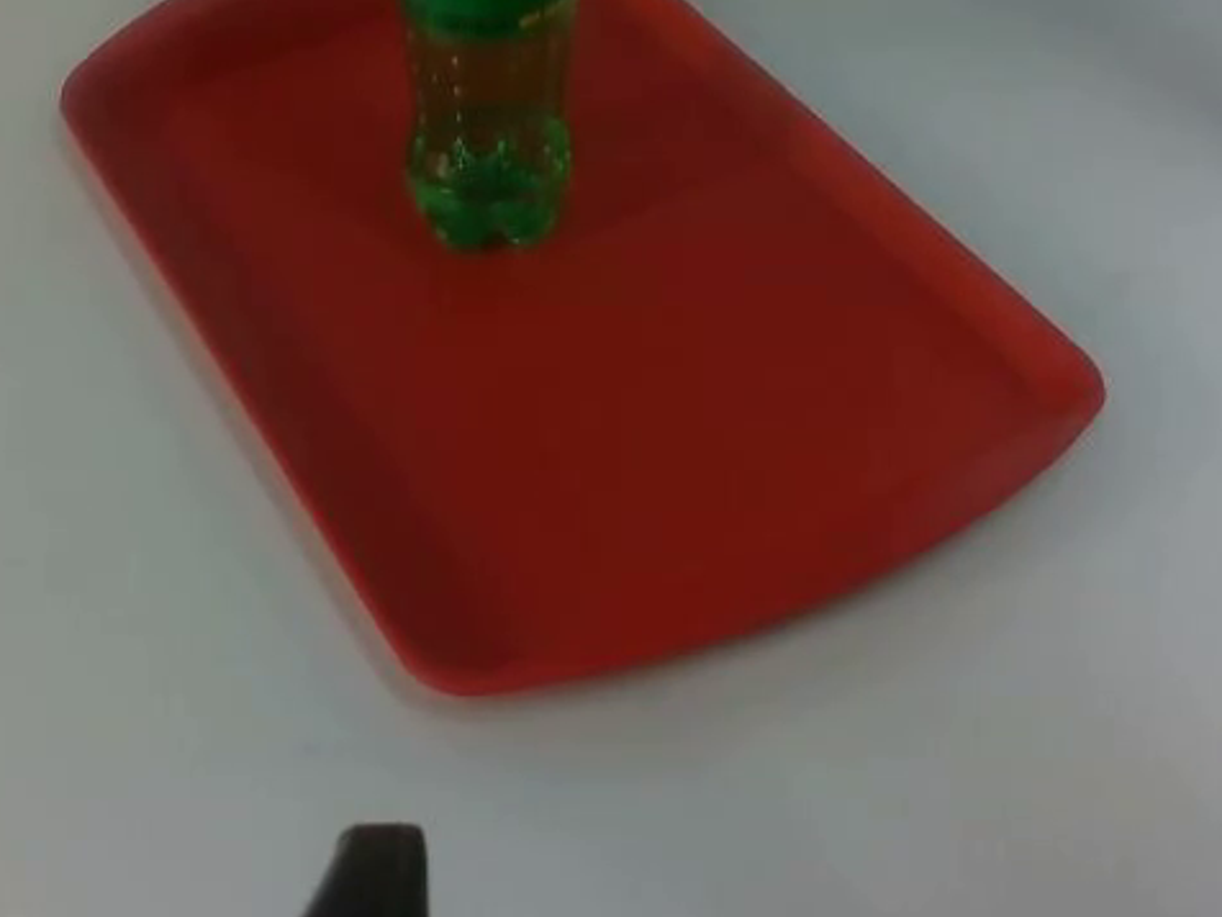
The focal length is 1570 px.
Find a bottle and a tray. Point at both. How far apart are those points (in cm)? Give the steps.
Bottle: at (486, 62), depth ≈ 52.2 cm
Tray: at (802, 473), depth ≈ 51.1 cm
Offset in the image plane ≈ 17.0 cm
Depth offset = 52.2 - 51.1 = 1.1 cm
Distance = sqrt(offset in the image plane^2 + depth offset^2) = sqrt(17.0^2 + 1.1^2) = 17.0 cm
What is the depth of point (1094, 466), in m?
0.513
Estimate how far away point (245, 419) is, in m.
0.535
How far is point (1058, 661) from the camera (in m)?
0.465
